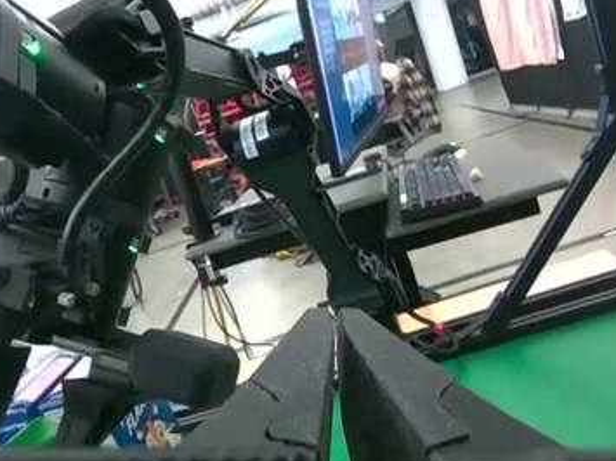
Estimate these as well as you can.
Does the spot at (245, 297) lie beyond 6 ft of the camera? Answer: yes
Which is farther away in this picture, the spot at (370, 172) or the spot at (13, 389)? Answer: the spot at (370, 172)
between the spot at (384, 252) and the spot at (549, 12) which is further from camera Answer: the spot at (549, 12)
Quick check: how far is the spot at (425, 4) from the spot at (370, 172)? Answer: 12.5 ft
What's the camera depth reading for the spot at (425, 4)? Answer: 15.4 ft
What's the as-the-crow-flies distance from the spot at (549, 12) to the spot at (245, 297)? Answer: 11.3 ft
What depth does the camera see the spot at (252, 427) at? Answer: 0.2 ft
